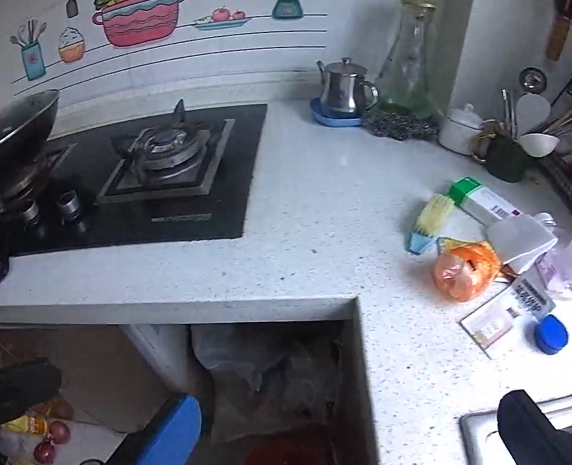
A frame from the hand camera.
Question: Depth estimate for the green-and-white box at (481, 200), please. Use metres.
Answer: approximately 0.453 m

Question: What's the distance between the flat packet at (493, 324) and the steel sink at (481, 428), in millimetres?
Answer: approximately 127 mm

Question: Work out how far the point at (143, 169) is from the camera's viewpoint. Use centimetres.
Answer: approximately 54.5 cm

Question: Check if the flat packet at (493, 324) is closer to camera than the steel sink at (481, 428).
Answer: no

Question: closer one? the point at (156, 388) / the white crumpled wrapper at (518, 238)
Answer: the white crumpled wrapper at (518, 238)

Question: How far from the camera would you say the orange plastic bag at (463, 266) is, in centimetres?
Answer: approximately 32.7 cm

